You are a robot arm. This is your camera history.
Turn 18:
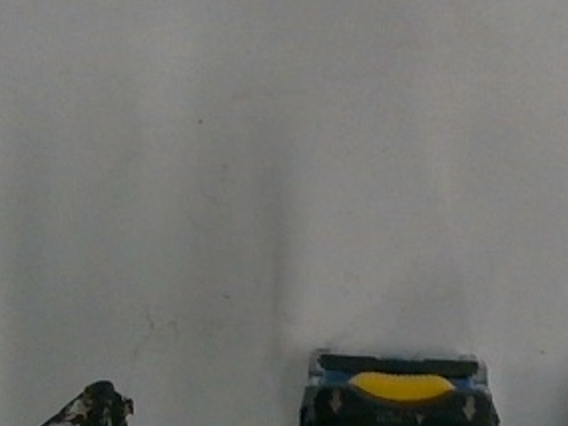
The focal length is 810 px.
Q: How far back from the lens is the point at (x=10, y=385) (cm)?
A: 14.6
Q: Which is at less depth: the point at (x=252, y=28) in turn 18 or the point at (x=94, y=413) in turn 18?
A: point at (x=94, y=413) in turn 18
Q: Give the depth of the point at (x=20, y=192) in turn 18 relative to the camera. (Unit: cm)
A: 14.5
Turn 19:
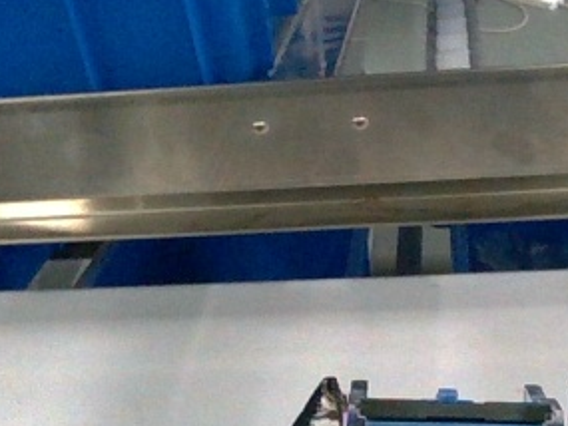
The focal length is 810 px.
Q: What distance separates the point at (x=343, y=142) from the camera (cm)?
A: 46.4
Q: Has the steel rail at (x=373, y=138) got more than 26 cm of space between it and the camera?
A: Yes
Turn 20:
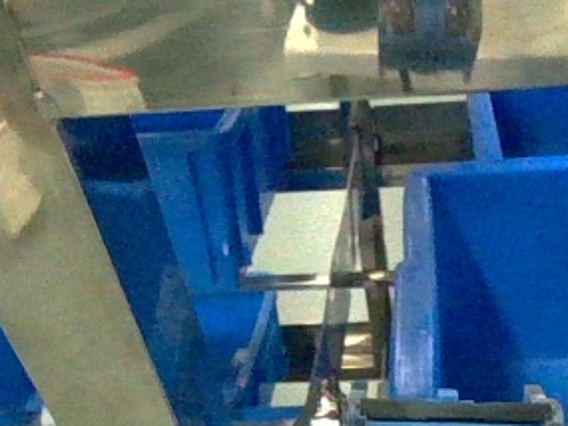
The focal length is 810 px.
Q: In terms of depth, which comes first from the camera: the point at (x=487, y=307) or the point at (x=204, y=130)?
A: point at (x=487, y=307)
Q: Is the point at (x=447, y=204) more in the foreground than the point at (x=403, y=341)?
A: No
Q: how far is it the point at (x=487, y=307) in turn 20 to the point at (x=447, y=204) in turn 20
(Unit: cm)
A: 8.8
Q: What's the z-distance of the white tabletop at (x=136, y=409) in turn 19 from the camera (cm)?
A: 52.5
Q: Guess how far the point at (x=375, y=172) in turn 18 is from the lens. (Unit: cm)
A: 13.6
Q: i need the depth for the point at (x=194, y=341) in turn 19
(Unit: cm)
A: 56.3
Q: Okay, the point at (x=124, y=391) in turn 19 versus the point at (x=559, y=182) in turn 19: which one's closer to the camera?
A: point at (x=559, y=182) in turn 19
